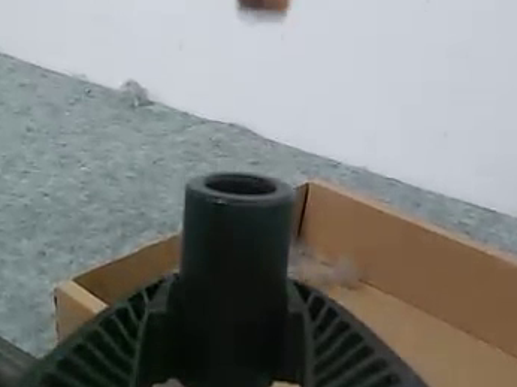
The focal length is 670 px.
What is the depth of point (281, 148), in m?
0.533
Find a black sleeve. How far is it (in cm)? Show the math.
Position in the image: (235, 281)
Endpoints: (175, 282), (285, 288)
Size in pixels = sqrt((285 - 175)^2 + (288 - 282)^2) = 110 px
Real size ≈ 1.9 cm
Depth = focal length * real size / size in pixels = 670 * 1.9 / 110 = 11.6 cm
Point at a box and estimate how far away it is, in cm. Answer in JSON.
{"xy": [495, 289], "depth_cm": 30.1}
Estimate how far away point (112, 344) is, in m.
0.100
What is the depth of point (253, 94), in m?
0.546
